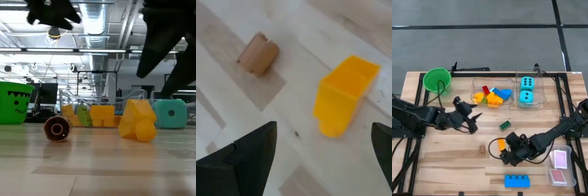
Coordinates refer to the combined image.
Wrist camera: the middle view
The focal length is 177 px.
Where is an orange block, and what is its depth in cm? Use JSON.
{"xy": [343, 93], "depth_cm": 13.6}
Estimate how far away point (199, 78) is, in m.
0.247
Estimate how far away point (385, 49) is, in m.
0.178
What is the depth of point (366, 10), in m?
0.191
